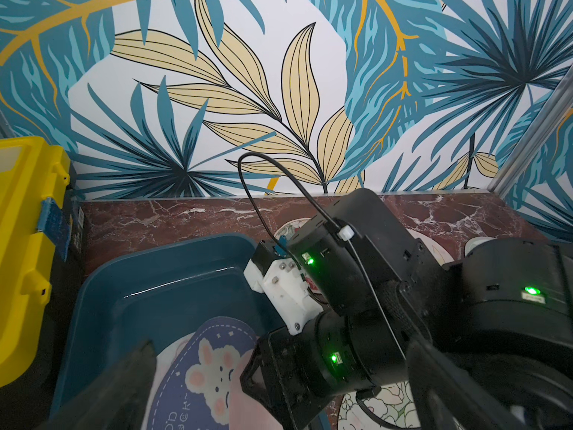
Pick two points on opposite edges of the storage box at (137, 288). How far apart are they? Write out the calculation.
Real size ≈ 13.9 cm
Opposite edges: (124, 255), (162, 350)
Size in the image = √((162 - 124)² + (350 - 255)²) = 102 px
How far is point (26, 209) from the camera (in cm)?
29.2
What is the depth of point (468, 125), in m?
0.634
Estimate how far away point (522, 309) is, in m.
0.117
